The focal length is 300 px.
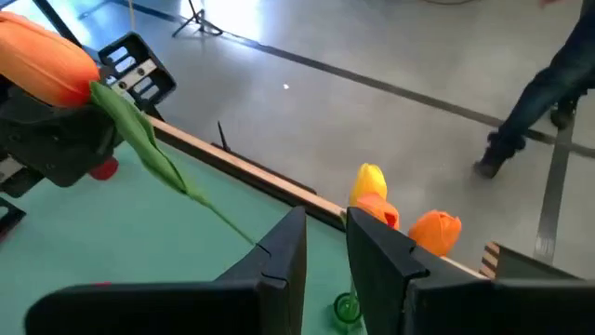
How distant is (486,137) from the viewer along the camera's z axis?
1713mm

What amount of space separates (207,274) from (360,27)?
7.540ft

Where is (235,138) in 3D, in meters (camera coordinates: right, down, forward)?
(-0.409, -0.178, 1.823)

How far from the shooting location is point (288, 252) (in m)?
0.070

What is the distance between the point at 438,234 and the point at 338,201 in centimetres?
131.7

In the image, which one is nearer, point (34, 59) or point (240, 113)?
point (34, 59)

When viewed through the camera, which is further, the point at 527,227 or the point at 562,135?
the point at 562,135

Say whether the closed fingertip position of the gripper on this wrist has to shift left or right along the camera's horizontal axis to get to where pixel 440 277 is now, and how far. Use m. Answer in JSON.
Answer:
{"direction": "right", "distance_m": 0.017}

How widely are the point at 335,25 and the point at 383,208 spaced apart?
2.449m

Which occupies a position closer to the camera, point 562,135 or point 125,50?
point 125,50

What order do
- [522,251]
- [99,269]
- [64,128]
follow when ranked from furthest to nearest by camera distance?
[522,251]
[99,269]
[64,128]

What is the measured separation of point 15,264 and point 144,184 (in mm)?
261

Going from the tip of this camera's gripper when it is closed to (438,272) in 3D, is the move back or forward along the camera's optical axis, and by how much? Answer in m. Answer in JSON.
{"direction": "back", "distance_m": 0.047}

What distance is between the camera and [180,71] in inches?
86.75

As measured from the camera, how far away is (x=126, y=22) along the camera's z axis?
8.536 feet

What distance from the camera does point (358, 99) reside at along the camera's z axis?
1.929 m

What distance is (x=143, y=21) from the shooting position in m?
2.596

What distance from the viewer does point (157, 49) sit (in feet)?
7.760

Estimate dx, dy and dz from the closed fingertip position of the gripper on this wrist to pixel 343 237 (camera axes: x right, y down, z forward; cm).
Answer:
(6.2, 10.9, 44.2)

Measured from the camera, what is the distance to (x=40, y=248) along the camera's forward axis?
22.72 inches

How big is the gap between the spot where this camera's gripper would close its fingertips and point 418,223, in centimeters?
16.1

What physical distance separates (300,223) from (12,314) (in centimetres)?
69.9

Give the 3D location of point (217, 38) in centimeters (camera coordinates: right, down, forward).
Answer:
(-68.8, -102.6, 239.2)

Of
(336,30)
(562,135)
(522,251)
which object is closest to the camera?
(522,251)

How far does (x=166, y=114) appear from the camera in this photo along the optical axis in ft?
6.458

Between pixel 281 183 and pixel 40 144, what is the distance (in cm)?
45.0

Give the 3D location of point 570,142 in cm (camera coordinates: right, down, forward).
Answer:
(148.2, -13.8, 166.2)
